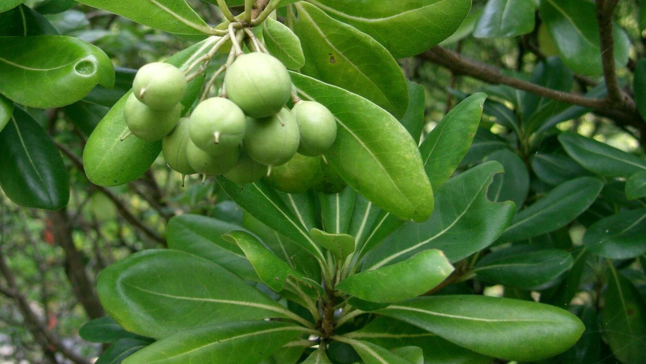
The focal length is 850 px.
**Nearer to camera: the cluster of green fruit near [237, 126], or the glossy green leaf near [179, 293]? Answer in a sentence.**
Of the cluster of green fruit near [237, 126] and the glossy green leaf near [179, 293], the one in front from the camera's view is the cluster of green fruit.

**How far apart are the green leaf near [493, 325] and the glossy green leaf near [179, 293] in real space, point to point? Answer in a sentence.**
Going straight from the green leaf near [493, 325] to the glossy green leaf near [179, 293] covers 0.076 m.

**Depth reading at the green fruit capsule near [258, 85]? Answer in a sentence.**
The green fruit capsule near [258, 85] lies at roughly 0.150 m from the camera.

